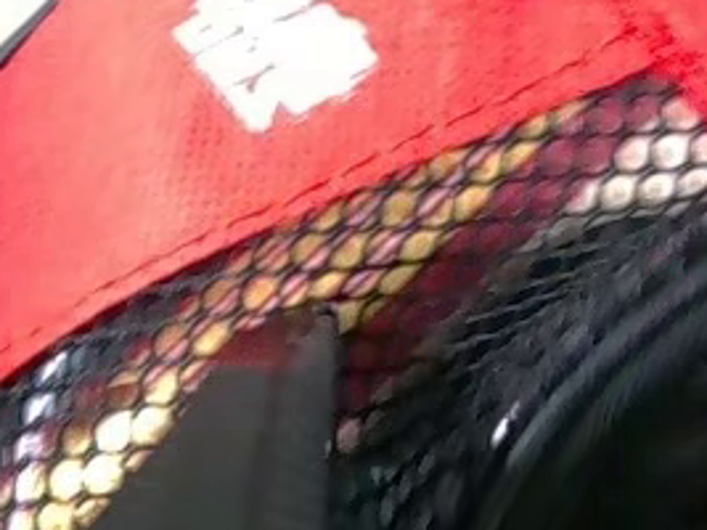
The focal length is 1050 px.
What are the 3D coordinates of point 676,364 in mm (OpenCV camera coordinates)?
(24, 7, 77)

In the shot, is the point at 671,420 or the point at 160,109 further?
the point at 160,109

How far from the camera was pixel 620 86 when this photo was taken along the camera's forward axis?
0.320 feet

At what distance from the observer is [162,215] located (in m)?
0.113

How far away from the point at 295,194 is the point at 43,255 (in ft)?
0.111

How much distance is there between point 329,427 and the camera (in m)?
0.086

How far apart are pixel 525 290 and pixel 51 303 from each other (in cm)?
5.6

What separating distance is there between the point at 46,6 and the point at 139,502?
0.270 ft

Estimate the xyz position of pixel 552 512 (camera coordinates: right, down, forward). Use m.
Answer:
(0.016, 0.020, 0.082)

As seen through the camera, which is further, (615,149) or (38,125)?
(38,125)

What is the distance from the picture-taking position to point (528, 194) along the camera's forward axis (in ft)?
0.323

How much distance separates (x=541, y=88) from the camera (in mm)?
99

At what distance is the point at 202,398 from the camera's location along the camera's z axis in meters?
0.077

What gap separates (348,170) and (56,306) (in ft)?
0.126

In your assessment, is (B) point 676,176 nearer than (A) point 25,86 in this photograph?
Yes

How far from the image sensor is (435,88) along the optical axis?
0.333 ft

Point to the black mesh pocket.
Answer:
[385, 401]

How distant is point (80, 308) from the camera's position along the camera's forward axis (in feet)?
0.383
